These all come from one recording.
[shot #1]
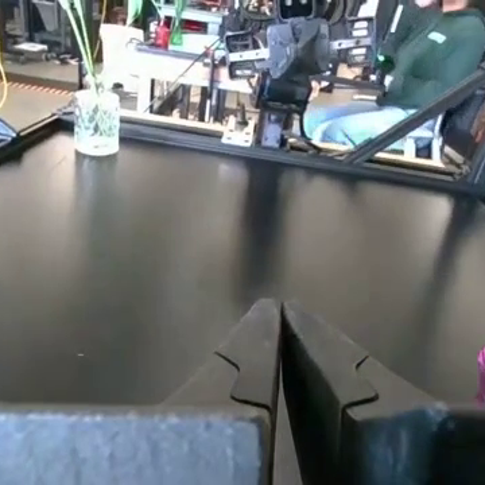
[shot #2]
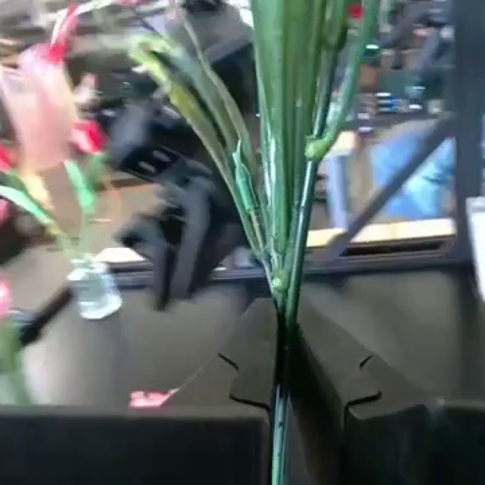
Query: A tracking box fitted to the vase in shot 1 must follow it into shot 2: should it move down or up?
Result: down
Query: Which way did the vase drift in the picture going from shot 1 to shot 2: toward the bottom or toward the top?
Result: toward the bottom
